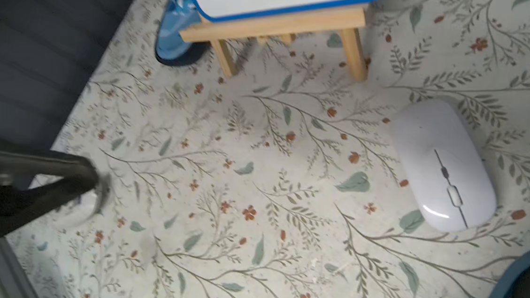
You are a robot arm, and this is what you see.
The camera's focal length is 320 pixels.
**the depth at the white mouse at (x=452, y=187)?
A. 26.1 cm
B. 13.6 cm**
A. 26.1 cm

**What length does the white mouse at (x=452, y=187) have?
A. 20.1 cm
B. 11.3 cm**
B. 11.3 cm

